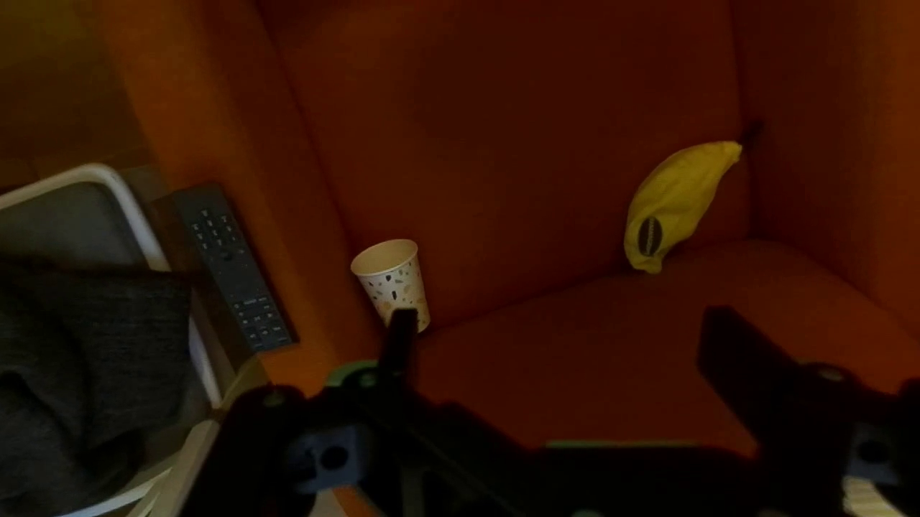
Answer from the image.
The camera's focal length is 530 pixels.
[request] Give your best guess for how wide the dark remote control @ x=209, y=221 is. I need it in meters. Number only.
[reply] 0.044
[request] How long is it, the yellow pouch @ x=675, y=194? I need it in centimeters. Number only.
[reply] 18.6
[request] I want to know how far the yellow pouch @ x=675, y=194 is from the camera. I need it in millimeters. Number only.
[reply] 677
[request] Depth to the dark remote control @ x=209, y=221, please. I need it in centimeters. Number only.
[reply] 46.7
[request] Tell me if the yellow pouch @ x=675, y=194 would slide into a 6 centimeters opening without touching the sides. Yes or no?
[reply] No.
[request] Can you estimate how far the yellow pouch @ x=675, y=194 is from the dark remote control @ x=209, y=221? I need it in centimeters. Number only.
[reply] 54.3
